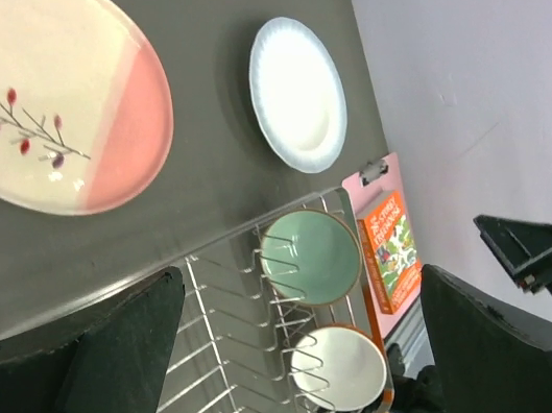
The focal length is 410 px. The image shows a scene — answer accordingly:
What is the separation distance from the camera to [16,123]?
0.336m

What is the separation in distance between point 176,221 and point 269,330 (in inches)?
7.71

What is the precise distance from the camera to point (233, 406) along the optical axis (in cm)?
47.3

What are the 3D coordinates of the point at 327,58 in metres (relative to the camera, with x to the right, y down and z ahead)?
(0.077, -0.222, 0.617)

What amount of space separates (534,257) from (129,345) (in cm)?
44.9

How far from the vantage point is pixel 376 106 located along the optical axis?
2.624 ft

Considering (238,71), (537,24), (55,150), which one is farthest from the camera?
(537,24)

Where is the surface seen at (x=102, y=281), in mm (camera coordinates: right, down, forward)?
(-159, 69, 380)

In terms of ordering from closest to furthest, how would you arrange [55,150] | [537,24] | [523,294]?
[55,150], [537,24], [523,294]

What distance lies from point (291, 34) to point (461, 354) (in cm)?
53.3

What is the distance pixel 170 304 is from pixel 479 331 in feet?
0.310

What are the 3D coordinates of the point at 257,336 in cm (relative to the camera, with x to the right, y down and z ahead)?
(-2.4, 16.5, 51.3)

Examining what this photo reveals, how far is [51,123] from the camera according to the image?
356 mm

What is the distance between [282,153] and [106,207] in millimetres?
225

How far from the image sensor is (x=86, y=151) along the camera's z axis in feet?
1.228

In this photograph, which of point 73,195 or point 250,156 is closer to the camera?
point 73,195

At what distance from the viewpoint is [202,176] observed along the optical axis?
47.3 cm

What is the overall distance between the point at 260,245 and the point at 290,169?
0.139 m

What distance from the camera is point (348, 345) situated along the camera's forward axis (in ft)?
1.595

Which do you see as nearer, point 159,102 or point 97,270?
point 97,270

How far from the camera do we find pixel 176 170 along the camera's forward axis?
0.449m

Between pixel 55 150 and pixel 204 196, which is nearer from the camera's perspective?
pixel 55 150

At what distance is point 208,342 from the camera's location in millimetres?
457
